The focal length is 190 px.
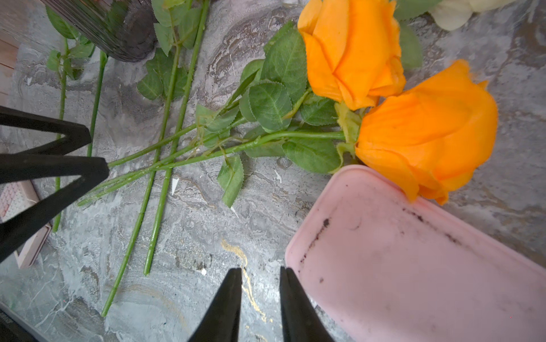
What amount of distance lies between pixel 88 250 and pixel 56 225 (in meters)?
0.086

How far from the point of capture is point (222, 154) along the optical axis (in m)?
0.185

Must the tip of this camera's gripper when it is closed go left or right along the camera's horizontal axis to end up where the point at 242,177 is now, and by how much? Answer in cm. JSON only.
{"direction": "left", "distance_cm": 1.9}

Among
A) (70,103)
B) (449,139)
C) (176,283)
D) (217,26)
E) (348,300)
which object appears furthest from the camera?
(70,103)

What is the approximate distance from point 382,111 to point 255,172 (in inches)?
4.52

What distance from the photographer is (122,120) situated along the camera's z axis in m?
0.279

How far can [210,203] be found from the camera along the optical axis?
0.203 m

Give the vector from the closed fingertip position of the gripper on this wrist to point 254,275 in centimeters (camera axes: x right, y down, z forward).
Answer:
(-0.8, 4.1, 8.0)

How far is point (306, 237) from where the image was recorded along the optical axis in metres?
0.133

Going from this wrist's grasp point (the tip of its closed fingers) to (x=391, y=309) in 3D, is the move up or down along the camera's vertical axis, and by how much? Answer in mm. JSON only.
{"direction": "down", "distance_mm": 26}

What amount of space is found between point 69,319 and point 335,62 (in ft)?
1.407

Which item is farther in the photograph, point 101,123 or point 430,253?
point 101,123

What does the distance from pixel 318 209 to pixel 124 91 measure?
12.57 inches

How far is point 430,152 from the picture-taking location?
0.305 ft

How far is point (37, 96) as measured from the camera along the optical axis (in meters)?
0.401

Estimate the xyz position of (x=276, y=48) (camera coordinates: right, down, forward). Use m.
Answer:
(0.010, -0.081, 0.139)

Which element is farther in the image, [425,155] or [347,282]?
[347,282]

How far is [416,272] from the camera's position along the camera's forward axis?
109 mm

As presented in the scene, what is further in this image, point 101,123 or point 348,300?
point 101,123

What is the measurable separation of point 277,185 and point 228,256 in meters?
0.081

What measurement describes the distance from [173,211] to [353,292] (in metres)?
0.191

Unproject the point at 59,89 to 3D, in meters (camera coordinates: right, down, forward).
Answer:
(-0.390, -0.141, 0.367)

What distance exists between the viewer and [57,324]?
27.4cm

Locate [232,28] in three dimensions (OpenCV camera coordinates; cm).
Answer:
(-3.4, -15.2, 22.2)

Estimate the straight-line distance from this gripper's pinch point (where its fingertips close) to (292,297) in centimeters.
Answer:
2.6

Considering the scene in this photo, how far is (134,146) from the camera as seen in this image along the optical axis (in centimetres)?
26.2

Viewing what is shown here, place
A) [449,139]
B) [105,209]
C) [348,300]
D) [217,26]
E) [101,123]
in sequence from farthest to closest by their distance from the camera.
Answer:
[101,123]
[105,209]
[217,26]
[348,300]
[449,139]
